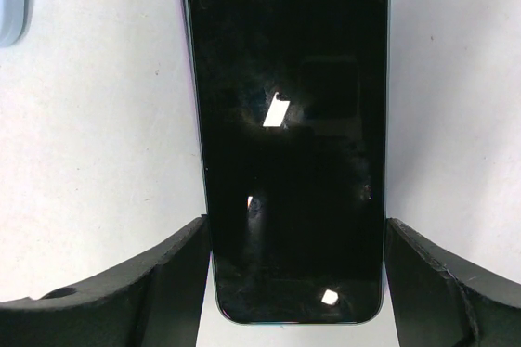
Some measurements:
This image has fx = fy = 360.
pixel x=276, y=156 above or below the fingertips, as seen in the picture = above
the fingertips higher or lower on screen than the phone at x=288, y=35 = lower
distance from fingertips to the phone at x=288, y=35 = 7.3 centimetres
